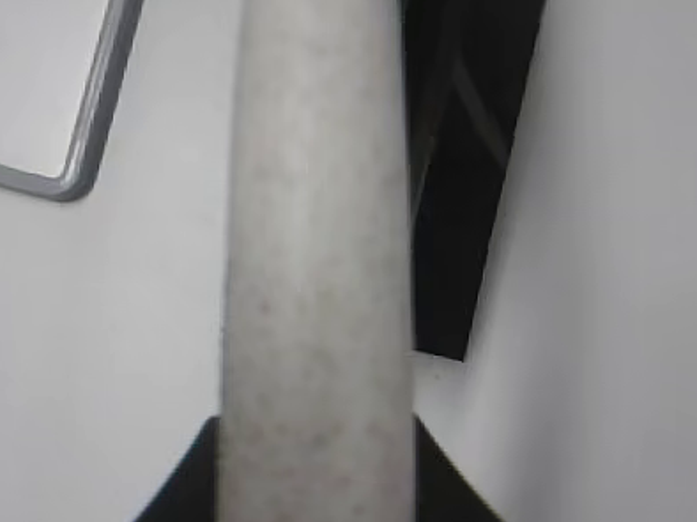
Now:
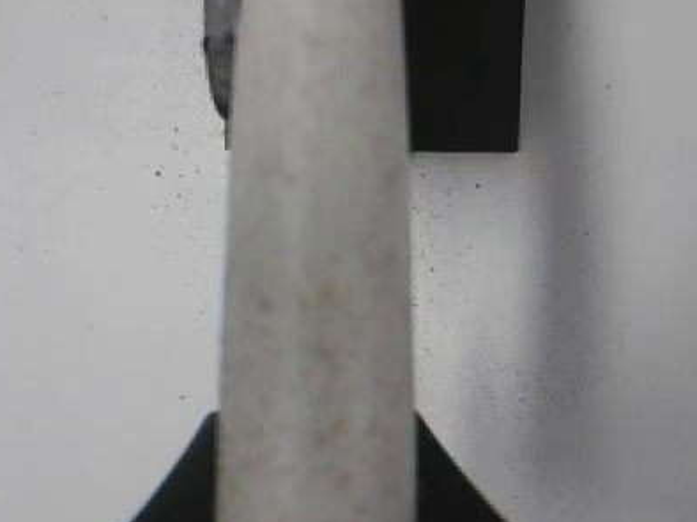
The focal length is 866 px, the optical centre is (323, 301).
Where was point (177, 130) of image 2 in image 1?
hidden
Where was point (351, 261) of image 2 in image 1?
moved
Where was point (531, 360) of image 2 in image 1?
hidden
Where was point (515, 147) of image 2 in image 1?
[464, 358]
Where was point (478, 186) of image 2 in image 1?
[435, 378]
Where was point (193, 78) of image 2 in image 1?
hidden
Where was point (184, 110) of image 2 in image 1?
hidden
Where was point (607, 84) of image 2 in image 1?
[528, 330]
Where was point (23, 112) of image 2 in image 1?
[135, 266]
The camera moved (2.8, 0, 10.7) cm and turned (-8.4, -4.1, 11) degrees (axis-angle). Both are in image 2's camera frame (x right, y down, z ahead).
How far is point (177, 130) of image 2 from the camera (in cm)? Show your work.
In image 1: hidden, so can't triangulate
Estimated depth: about 24.3 cm
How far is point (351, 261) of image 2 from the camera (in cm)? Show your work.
In image 1: it moved, so can't triangulate
Estimated depth: about 8.4 cm
